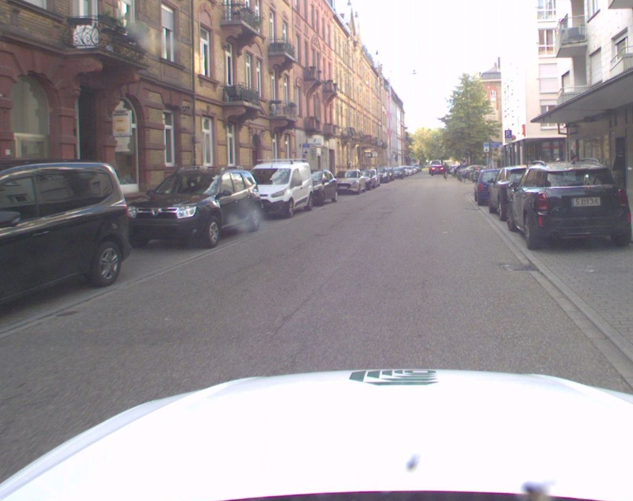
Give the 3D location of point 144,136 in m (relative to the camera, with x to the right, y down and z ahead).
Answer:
(-5.42, -3.71, 17.59)

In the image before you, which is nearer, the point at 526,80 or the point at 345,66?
the point at 526,80

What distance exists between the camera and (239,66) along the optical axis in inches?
998

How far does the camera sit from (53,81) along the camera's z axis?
13571 mm

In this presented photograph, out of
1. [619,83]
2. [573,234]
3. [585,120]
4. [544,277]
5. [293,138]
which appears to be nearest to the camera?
[544,277]

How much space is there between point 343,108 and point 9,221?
47707mm

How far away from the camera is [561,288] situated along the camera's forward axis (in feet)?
20.9

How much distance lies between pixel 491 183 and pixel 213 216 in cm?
1199

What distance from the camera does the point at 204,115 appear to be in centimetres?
2246

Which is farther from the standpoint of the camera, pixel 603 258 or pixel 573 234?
pixel 573 234

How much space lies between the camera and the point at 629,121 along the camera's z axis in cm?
1736

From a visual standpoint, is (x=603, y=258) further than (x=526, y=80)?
No

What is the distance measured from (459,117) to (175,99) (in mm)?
48501

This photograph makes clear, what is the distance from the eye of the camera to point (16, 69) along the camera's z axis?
40.9 feet

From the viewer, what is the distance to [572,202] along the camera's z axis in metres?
8.67

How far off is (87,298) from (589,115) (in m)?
21.6

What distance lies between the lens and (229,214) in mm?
12427

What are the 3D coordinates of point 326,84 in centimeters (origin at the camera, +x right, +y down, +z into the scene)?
(96, -1393, 4387)

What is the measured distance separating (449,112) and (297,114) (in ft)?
103

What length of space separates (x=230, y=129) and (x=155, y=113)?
7.34 metres

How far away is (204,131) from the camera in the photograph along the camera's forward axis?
22.5 meters

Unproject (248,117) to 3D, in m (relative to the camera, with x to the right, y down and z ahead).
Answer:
(-3.16, -6.33, 25.38)

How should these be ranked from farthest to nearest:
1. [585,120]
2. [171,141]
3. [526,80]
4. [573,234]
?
[526,80] → [585,120] → [171,141] → [573,234]
